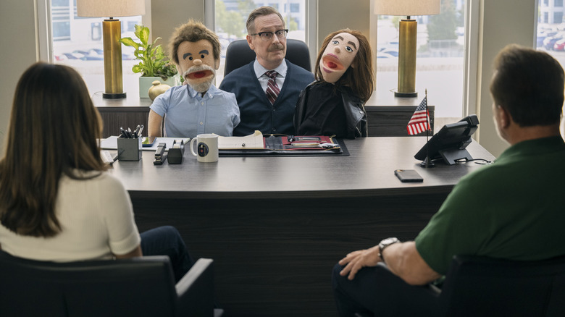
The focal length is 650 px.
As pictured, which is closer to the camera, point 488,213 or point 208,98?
point 488,213

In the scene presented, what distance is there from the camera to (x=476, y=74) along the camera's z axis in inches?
183

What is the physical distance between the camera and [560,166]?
4.86ft

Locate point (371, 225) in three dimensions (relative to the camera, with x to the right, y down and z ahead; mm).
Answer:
(324, 245, 2365)

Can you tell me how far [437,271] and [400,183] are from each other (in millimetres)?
657

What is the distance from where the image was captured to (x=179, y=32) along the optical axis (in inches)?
126

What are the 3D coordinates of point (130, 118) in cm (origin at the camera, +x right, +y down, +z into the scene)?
(-89, -24, 379)

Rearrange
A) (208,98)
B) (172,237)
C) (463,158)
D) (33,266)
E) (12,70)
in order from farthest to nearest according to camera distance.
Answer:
(12,70) > (208,98) > (463,158) > (172,237) > (33,266)

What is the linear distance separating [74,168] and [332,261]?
116 centimetres

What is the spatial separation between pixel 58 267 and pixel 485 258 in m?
0.93

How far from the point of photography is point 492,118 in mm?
4617

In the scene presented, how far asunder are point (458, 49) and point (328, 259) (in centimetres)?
282

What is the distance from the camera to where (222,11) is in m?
4.51

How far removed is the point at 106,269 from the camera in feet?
4.59

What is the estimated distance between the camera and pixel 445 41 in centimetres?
470

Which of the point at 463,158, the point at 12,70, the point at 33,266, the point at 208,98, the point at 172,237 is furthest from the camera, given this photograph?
the point at 12,70

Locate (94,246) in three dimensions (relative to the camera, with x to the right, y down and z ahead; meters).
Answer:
(-0.44, 0.21, 1.53)

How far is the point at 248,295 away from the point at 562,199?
132 cm

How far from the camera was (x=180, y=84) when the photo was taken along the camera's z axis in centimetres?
413

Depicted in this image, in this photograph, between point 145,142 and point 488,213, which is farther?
point 145,142

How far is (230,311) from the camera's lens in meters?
2.46

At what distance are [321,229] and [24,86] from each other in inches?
47.6

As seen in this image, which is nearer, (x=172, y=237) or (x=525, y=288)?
(x=525, y=288)
